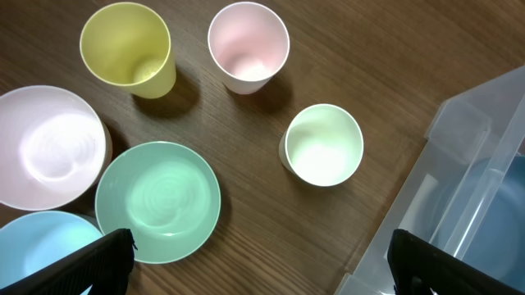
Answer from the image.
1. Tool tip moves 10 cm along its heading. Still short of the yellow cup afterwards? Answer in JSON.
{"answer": true}
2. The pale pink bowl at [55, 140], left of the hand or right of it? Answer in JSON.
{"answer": "left"}
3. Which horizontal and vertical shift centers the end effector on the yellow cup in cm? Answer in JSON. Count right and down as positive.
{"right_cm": -14.9, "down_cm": -3.8}
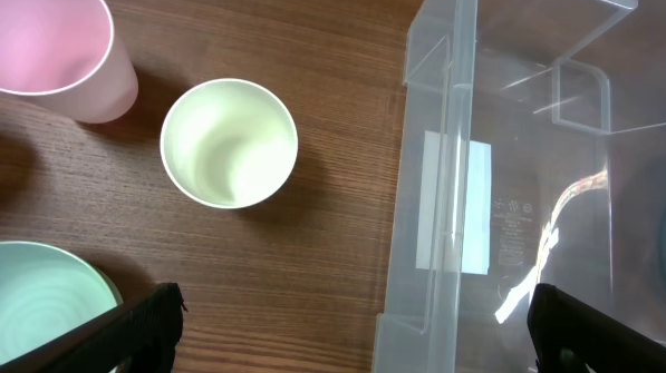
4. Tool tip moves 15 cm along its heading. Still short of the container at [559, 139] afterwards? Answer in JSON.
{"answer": true}
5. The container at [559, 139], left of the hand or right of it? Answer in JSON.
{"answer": "right"}
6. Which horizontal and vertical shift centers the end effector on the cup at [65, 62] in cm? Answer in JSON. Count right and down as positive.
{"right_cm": -21.5, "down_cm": -2.9}
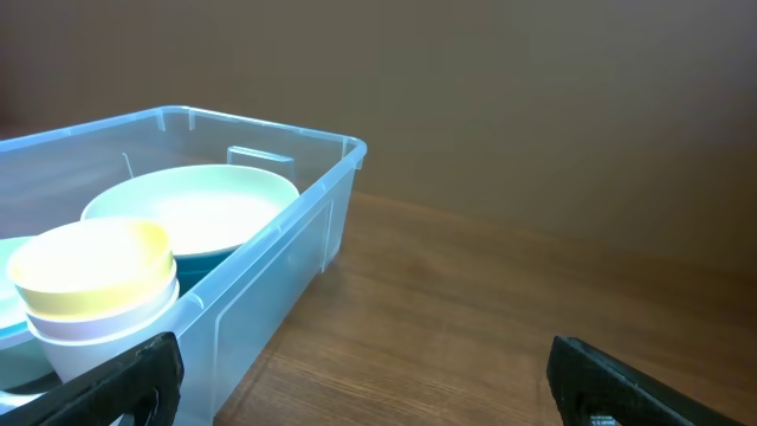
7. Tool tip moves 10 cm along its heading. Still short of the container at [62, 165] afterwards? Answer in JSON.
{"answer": true}
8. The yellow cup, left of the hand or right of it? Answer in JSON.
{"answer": "left"}
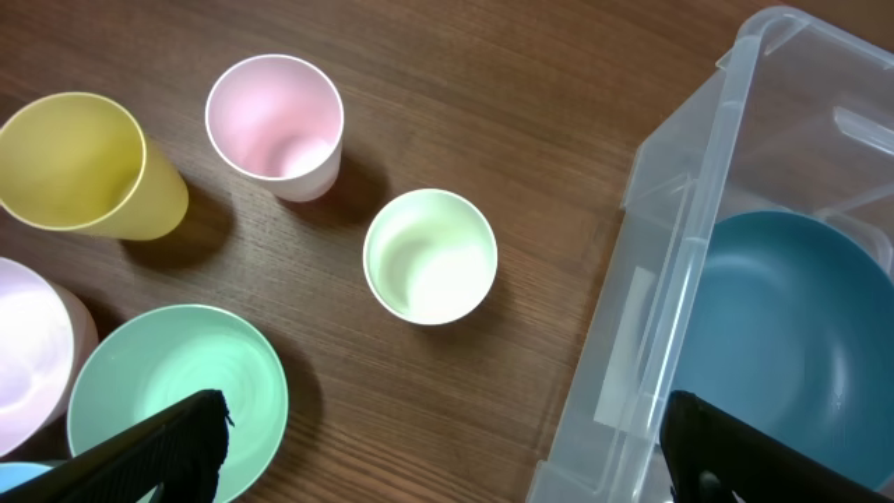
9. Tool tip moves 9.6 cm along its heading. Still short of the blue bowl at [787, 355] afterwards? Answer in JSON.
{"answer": true}
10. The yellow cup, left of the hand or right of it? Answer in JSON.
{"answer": "left"}
